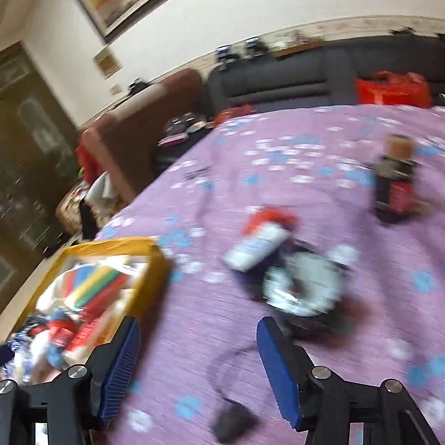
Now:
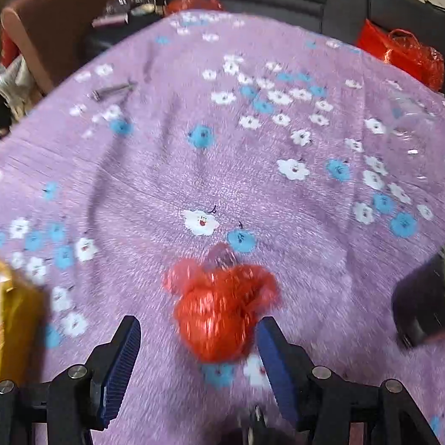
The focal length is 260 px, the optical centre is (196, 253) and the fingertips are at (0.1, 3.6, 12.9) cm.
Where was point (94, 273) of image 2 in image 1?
[204, 242]
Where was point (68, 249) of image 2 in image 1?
[186, 238]
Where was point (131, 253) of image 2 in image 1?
[224, 230]
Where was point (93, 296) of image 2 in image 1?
[204, 251]
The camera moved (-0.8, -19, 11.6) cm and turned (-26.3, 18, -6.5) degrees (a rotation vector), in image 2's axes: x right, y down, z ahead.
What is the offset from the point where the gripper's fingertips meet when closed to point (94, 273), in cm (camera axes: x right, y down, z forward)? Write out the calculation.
Match in image 1: (204, 242)
Lens distortion: small
Without the rotation = (204, 242) rotated by (26.3, -18, 6.5) degrees = (123, 102)
Parallax in y = 102 - 273 = -171 px
Pixels from centre = 102 - 253 = -151 px
Depth = (focal length · move down - pixels from centre · move ahead) / parallax = (260 · (-19) - (-151) · 11.6) / (-171) = (-4940 - (-1751.6)) / (-171) = -3188.4 / (-171) = 18.6 cm
Right of the camera ≈ -7.7 cm
Down from the camera ≈ 1.6 cm
From the fingertips = (right, down, depth) - fingertips = (-7.7, 1.6, 18.6) - (0.1, 3.6, 12.9) = (-7.8, -2.0, 5.7) cm
Between the fingers? no
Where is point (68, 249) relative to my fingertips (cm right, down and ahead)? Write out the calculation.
Match in image 1: (186, 238)
Lens distortion: large, but it has little effect on this depth
Without the rotation = (186, 238) rotated by (26.3, -18, 6.5) degrees = (101, 91)
Parallax in y = 91 - 249 = -158 px
Pixels from centre = 91 - 253 = -162 px
Depth = (focal length · move down - pixels from centre · move ahead) / parallax = (260 · (-19) - (-162) · 11.6) / (-158) = (-4940 - (-1879.2)) / (-158) = -3060.8 / (-158) = 19.4 cm
Right of the camera ≈ -10.4 cm
Down from the camera ≈ -0.3 cm
From the fingertips = (right, down, depth) - fingertips = (-10.4, -0.3, 19.4) - (0.1, 3.6, 12.9) = (-10.5, -3.9, 6.5) cm
Between the fingers? no
